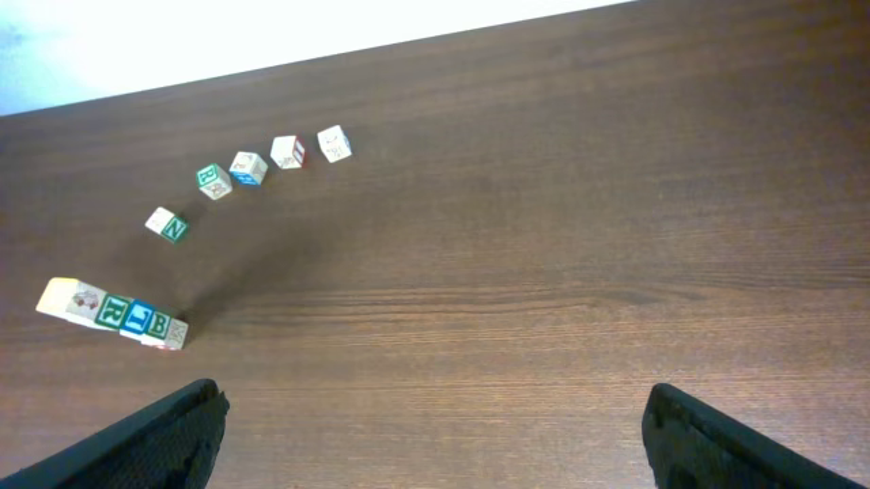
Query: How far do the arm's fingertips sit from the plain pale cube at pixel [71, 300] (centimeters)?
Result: 42.1 centimeters
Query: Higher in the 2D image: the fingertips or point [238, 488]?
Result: the fingertips
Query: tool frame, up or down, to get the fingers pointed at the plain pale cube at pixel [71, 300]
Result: down
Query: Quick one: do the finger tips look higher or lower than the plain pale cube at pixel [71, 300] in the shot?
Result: lower
